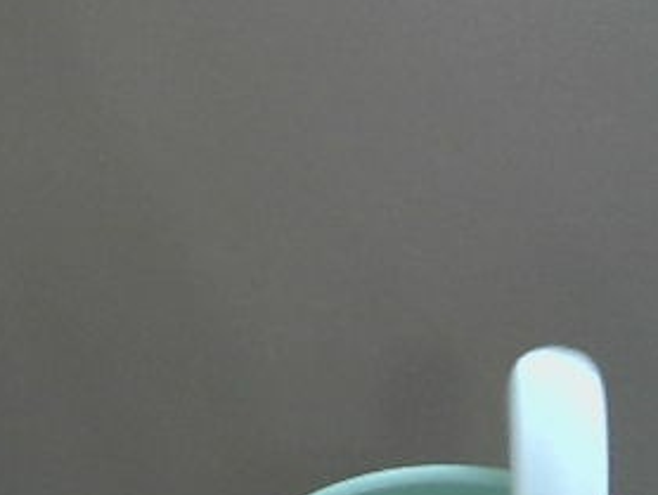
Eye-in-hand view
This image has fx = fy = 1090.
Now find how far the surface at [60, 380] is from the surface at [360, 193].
9.0 centimetres
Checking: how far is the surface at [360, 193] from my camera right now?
27.5 centimetres
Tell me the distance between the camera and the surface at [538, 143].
26.6 centimetres
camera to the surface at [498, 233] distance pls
26.3 centimetres
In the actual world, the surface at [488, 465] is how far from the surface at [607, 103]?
9.1 centimetres
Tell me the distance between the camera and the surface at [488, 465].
24.9 centimetres
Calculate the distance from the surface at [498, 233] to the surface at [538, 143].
2.5 centimetres
